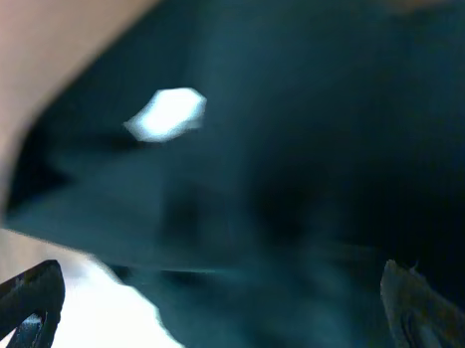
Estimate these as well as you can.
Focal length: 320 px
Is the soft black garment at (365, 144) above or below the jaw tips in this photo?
above
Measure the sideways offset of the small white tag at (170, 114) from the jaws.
33 millimeters to the left
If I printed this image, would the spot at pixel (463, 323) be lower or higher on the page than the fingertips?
lower
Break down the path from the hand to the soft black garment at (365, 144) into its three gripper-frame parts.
78 millimeters to the right, 10 millimeters up, 92 millimeters forward
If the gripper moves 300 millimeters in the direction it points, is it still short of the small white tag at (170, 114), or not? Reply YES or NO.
NO
